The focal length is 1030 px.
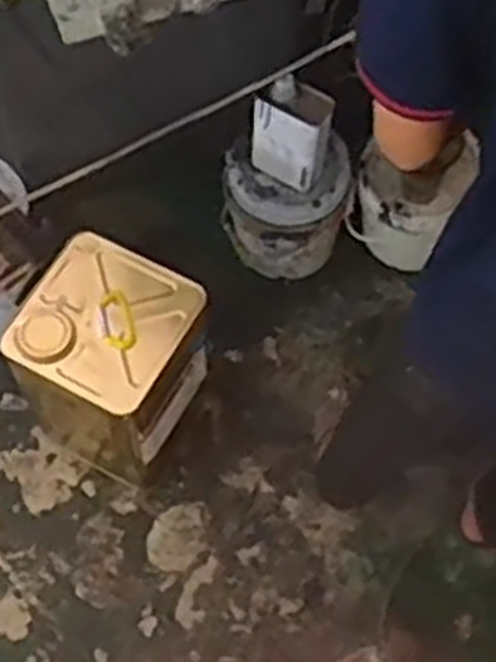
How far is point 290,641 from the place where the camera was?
1652mm

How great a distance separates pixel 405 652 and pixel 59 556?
0.59m

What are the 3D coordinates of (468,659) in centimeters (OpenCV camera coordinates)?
(35.4, 52.9, 165.7)

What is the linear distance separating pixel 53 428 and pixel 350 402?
0.52 meters

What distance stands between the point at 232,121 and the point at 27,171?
0.36 metres

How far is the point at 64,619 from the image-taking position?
1.67 meters

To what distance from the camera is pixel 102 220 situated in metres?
1.93

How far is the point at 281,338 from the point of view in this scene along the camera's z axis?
1.88 metres

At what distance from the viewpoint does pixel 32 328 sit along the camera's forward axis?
1484 millimetres

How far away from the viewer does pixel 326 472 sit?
1.76 m

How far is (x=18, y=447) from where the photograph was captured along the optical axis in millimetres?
1784

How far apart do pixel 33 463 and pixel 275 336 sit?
491mm

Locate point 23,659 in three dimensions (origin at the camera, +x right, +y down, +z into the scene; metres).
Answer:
(-0.365, 0.534, 1.635)

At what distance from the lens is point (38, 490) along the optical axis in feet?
5.75

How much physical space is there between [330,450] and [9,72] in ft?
2.71

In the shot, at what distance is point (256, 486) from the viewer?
69.88 inches

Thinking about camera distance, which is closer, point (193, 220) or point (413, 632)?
point (413, 632)

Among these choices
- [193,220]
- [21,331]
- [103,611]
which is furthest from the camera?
[193,220]

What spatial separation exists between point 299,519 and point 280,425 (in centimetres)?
16.8

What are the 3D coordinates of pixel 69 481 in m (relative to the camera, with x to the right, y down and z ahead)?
(-0.310, 0.262, 1.761)

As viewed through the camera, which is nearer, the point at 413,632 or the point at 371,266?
the point at 413,632

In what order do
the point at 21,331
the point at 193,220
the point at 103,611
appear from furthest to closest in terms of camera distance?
the point at 193,220
the point at 103,611
the point at 21,331

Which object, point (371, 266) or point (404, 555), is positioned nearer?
point (404, 555)
